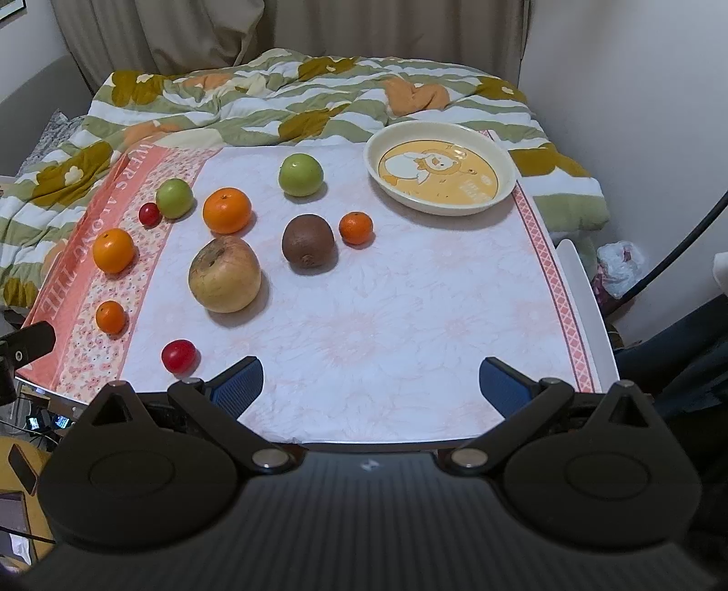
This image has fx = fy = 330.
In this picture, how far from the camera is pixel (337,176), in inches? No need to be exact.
about 17in
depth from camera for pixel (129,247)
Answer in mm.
about 346mm
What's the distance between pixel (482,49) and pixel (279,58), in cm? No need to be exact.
about 92cm
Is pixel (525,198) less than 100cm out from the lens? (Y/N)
Y
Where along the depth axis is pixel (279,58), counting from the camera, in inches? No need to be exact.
about 45in
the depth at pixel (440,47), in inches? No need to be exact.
about 50in
